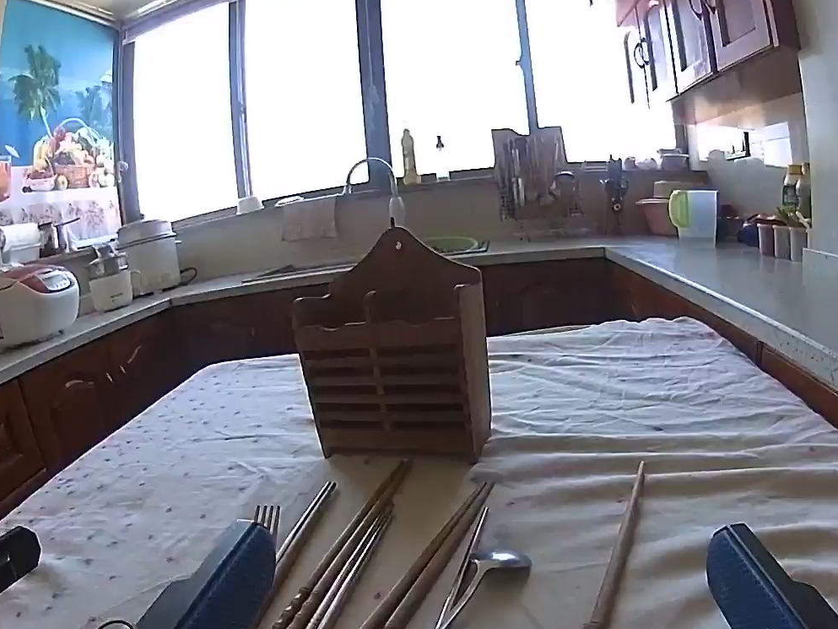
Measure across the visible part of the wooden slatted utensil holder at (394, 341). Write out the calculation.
Real size ~ 18.7 cm
Edges: (382, 235), (398, 453)
Size in pixels = sqrt((398 - 382)**2 + (453 - 235)**2) = 219 px
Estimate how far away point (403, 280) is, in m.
0.435
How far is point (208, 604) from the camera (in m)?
0.074
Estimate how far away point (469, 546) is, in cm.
29.9
